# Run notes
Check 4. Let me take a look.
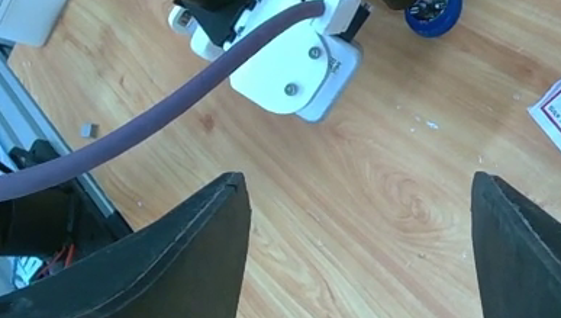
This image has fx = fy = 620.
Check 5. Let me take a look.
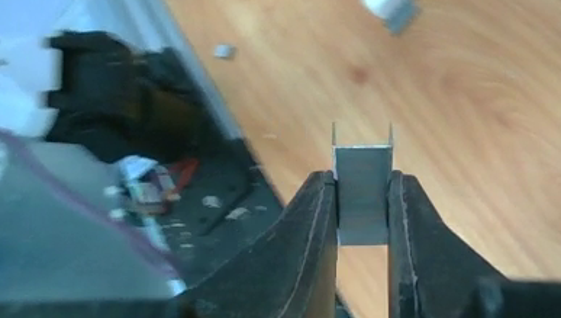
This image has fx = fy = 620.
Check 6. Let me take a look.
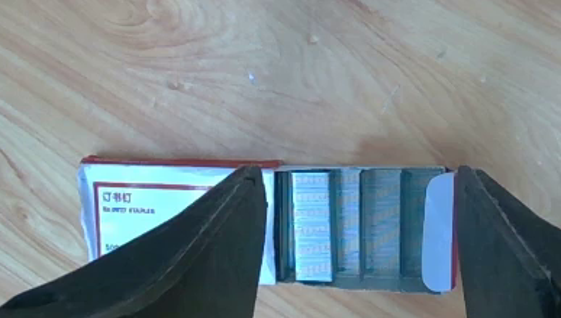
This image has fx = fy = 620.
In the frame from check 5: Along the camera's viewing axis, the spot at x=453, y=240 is 9.7 cm out.
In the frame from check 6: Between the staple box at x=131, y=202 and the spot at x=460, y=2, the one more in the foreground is the spot at x=460, y=2.
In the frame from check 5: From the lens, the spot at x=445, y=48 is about 44.4 cm away.
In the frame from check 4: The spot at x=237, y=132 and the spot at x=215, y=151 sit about 2.6 cm from each other.
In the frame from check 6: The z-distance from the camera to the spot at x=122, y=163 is 21.6 cm.
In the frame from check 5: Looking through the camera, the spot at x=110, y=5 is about 73.5 cm away.
